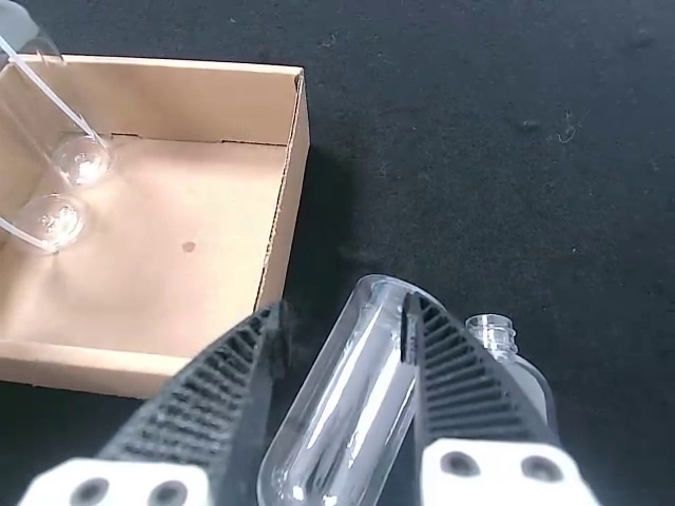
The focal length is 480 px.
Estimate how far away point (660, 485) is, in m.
0.179
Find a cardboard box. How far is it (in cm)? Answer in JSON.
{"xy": [184, 248], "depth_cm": 23.5}
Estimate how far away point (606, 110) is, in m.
0.273
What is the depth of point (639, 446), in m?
0.186
